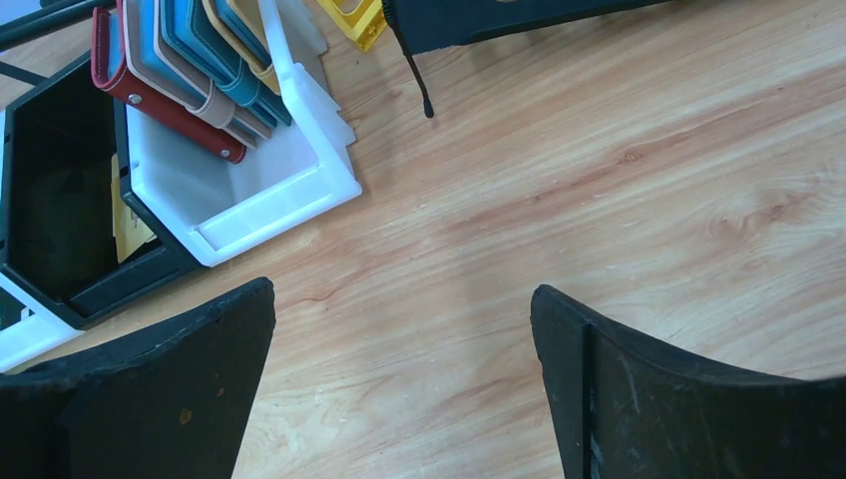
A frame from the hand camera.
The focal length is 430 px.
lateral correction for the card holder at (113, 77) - left
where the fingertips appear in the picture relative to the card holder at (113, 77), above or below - below
